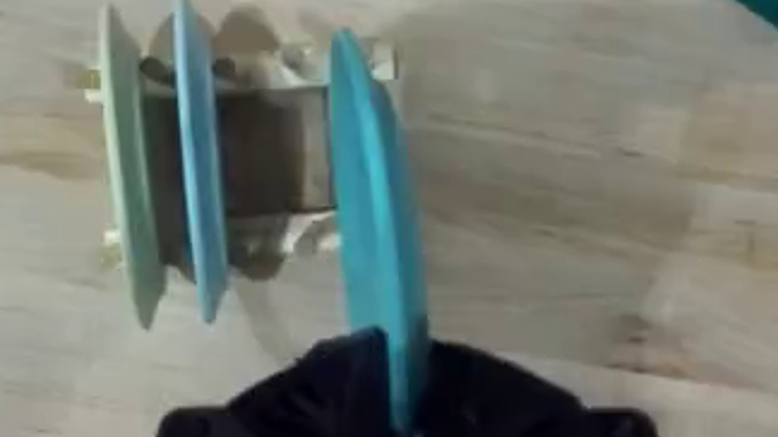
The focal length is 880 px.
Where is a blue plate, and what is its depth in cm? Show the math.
Location: (193, 49)
Edges: (188, 3), (214, 318)
Size in pixels = √((214 − 188)² + (318 − 3)²) = 316 px
Real size ≈ 10.3 cm
Distance = focal length × real size / size in pixels = 880 × 10.3 / 316 = 28.7 cm
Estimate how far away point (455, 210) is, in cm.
38.8
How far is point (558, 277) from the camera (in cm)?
39.6
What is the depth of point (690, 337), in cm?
40.4
